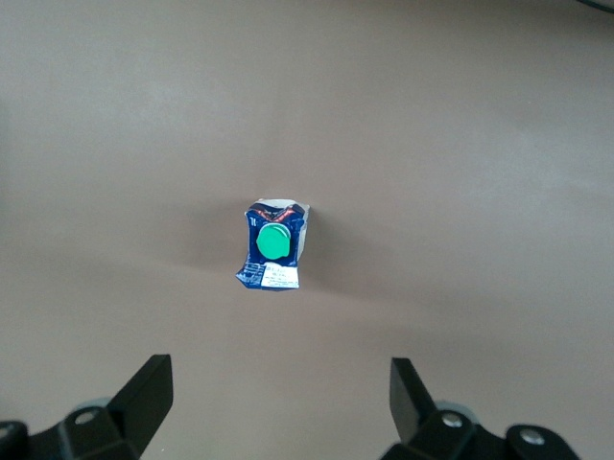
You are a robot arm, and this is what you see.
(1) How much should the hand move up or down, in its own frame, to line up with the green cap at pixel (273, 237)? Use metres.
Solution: up: 0.032m
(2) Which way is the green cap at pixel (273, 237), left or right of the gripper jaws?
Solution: left
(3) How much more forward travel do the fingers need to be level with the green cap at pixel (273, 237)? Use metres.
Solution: 0.195m
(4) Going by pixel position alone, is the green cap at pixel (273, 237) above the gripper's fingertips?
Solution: yes
